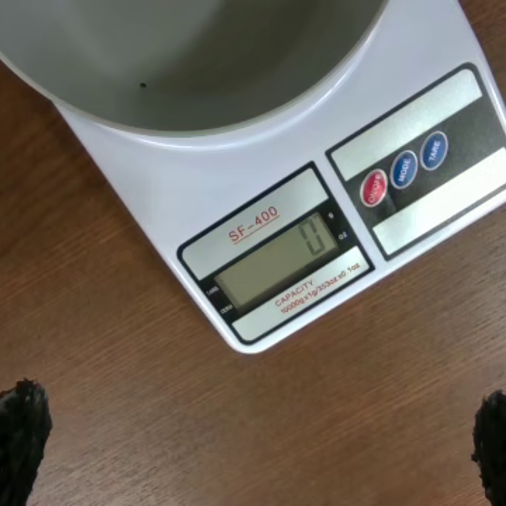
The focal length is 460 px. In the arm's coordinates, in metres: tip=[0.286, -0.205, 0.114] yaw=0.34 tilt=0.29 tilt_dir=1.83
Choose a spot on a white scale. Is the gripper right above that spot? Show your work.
White scale: pixel (287, 204)
Going straight down, the gripper lands at: (262, 291)
Gap right in the picture ≈ 0.010 m
Gap up in the picture ≈ 0.038 m
Picture right, in the arm's axes = (cos(yaw), sin(yaw)) = (cos(0.34), sin(0.34)) = (0.943, 0.333)
Picture up, in the arm's axes = (-sin(yaw), cos(yaw)) = (-0.333, 0.943)
Move = gap right × picture right + gap up × picture up = 0.010 × (0.943, 0.333) + 0.038 × (-0.333, 0.943) = (-0.003, 0.039) m
Goal = tip + move = (0.286, -0.205) + (-0.003, 0.039) = (0.283, -0.166) m
Distance to move = √((-0.003)² + 0.039²) = 0.039 m
Lined up (within 0.02 m)? 0.039 ≥ 0.02, so no
